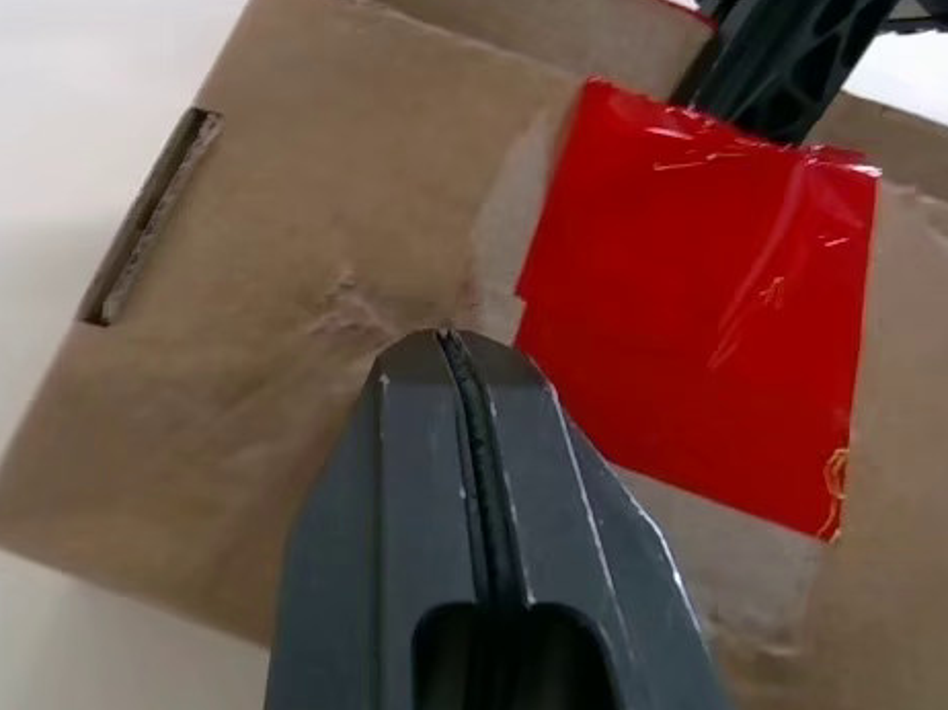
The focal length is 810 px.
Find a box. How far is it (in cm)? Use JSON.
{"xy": [341, 198], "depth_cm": 10.6}
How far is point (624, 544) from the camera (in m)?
0.06
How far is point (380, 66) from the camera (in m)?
0.11
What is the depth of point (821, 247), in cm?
10.4
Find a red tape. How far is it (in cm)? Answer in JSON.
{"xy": [698, 269], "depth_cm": 10.4}
